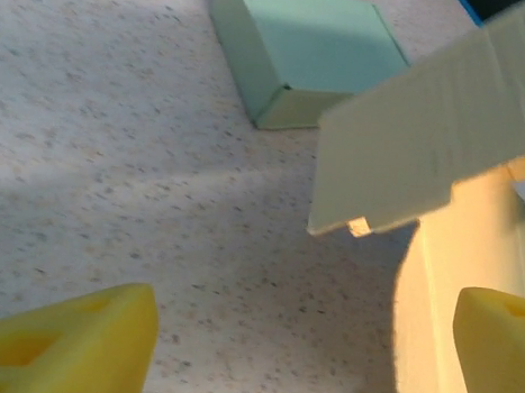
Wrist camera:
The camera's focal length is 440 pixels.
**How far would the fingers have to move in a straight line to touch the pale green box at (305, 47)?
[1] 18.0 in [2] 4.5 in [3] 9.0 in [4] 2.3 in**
[3]

